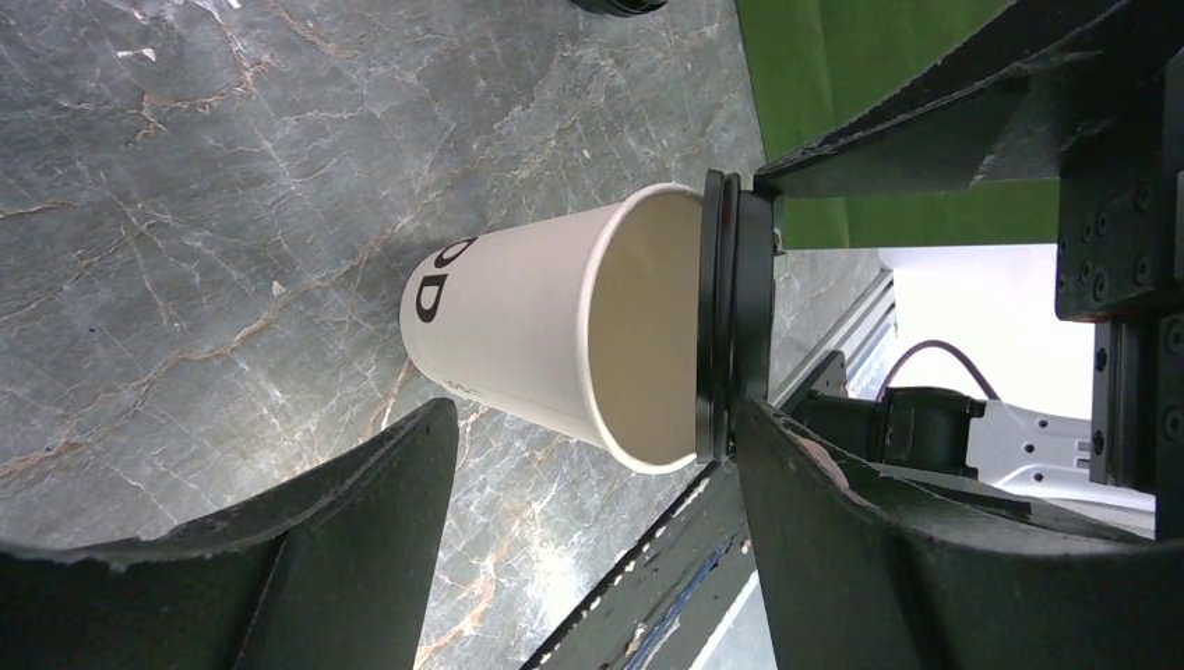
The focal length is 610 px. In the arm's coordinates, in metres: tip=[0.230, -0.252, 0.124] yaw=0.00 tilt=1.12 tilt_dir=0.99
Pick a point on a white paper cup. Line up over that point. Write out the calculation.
White paper cup: pixel (549, 313)
Going straight down, the gripper lands at: (363, 382)
Gap right in the picture: about 0.003 m
Gap up in the picture: about 0.025 m
Picture right, in the arm's axes = (cos(yaw), sin(yaw)) = (cos(0.00), sin(0.00)) = (1.000, 0.000)
Picture up, in the arm's axes = (-sin(yaw), cos(yaw)) = (0.000, 1.000)
Move = gap right * picture right + gap up * picture up = 0.003 * (1.000, 0.000) + 0.025 * (0.000, 1.000) = (0.003, 0.025) m
Goal = tip + move = (0.230, -0.252) + (0.003, 0.025) = (0.233, -0.227) m
Distance to move = sqrt(0.003^2 + 0.025^2) = 0.025 m
Lined up before the move (within 0.02 m)? 0.025 >= 0.02, so no
